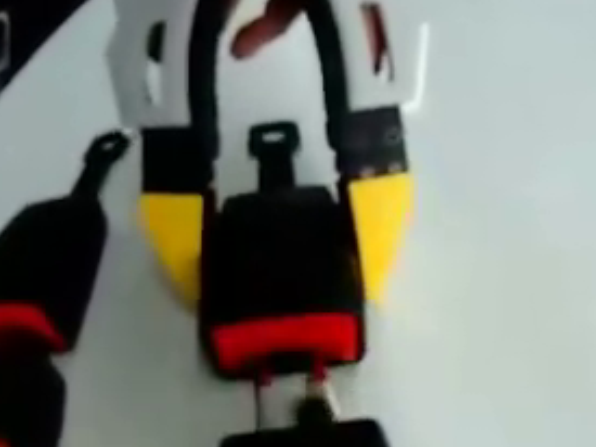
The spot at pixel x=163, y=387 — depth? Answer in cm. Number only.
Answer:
14.6
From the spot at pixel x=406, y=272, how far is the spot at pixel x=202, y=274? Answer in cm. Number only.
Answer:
7.9
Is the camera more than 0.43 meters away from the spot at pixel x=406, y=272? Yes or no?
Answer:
No
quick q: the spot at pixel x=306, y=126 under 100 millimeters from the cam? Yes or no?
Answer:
No
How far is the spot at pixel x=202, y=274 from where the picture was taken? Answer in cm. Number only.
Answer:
14.8
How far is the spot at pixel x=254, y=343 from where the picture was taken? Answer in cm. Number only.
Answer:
13.2
